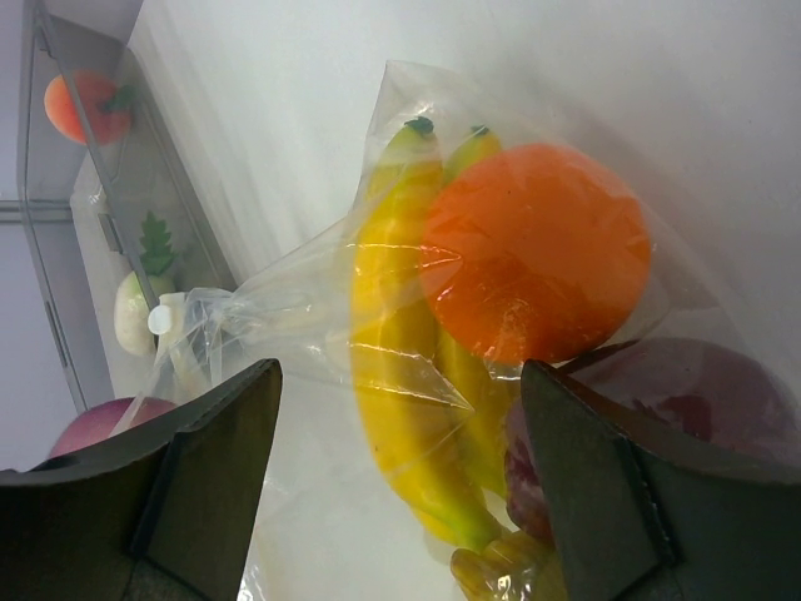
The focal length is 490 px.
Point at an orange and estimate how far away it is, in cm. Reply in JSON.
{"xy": [535, 256], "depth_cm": 14.7}
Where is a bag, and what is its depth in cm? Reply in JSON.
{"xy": [491, 249], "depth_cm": 15.0}
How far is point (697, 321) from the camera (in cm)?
18.2
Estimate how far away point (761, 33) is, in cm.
15.8
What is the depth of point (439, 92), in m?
0.249
